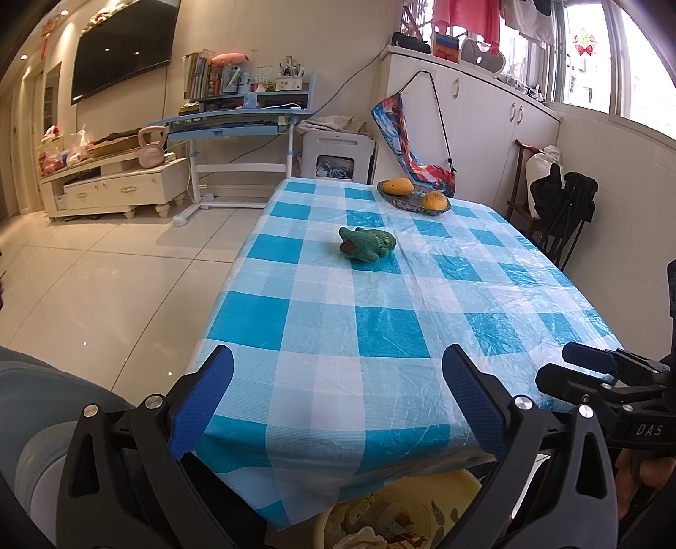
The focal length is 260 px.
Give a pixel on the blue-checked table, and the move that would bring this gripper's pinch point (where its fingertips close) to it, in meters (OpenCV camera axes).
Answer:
(380, 321), offset (0.038, 0.005, 0.084)

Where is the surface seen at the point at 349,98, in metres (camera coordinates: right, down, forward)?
(0.078, -1.035, 1.281)

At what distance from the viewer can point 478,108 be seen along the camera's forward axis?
106.9 centimetres

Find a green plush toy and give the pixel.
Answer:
(366, 244)

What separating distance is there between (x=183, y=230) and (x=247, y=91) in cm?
89.1

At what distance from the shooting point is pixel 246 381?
0.491ft

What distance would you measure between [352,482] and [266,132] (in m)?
1.200

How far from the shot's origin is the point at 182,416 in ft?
0.206

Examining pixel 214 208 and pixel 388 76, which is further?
pixel 214 208

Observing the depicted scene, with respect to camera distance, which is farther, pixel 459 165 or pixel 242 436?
pixel 459 165

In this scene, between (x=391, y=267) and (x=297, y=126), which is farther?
(x=297, y=126)

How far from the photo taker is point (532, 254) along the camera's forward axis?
37.3 centimetres

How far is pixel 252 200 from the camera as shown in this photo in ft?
4.997

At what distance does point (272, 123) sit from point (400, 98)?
64.8 cm

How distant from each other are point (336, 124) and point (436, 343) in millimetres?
1390

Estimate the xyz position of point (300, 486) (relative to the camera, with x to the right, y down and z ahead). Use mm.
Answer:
(-28, 169, 155)

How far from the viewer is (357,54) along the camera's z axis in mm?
1113

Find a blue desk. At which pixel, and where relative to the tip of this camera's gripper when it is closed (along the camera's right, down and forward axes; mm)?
(237, 123), offset (-465, -747, 884)

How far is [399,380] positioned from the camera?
165 millimetres

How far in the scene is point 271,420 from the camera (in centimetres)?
13.1
